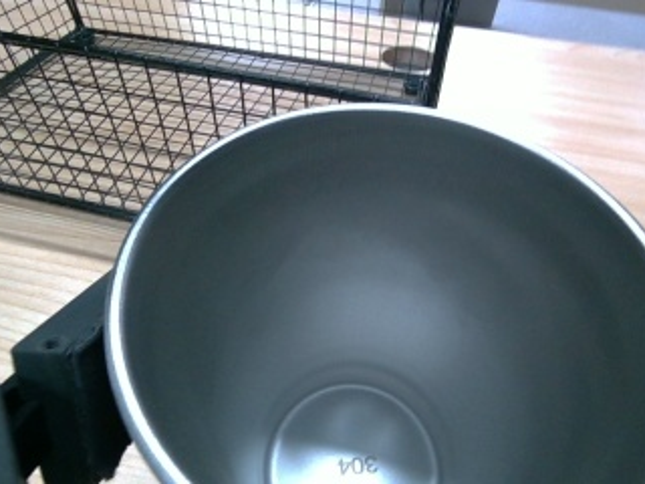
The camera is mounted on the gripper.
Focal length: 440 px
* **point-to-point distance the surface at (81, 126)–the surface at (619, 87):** 43 centimetres.
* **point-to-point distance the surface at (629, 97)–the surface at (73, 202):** 42 centimetres.
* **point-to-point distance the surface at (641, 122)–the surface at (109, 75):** 43 centimetres.
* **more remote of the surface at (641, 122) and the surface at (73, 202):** The surface at (641, 122).
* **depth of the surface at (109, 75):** 36 centimetres.
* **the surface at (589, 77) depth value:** 37 centimetres.
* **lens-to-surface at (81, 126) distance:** 31 centimetres.
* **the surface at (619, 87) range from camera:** 36 centimetres.
